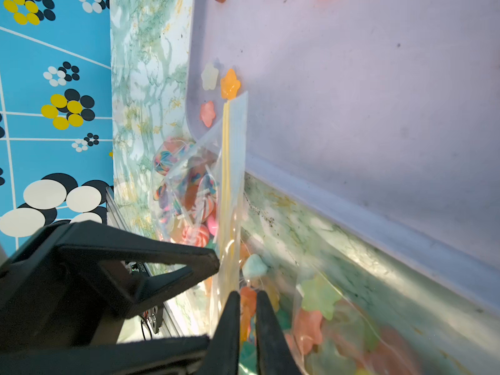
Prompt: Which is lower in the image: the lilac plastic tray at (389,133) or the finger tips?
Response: the finger tips

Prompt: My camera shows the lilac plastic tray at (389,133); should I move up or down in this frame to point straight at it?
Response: up

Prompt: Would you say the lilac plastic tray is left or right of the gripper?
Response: right

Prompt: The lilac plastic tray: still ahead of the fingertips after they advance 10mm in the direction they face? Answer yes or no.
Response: yes

